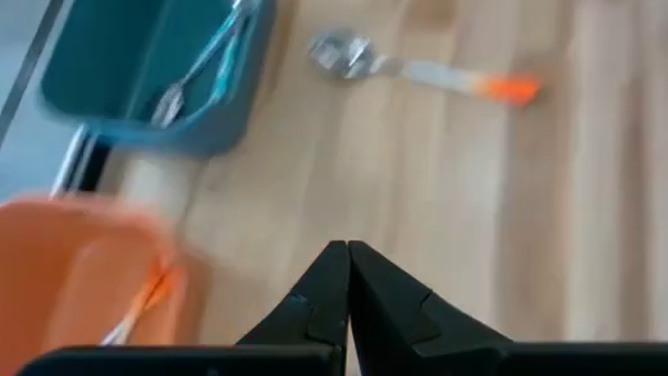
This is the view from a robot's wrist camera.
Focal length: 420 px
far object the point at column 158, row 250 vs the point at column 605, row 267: The point at column 158, row 250.
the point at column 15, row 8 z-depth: 1711 mm.
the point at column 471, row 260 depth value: 273 mm.
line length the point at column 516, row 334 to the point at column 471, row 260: 50 mm.
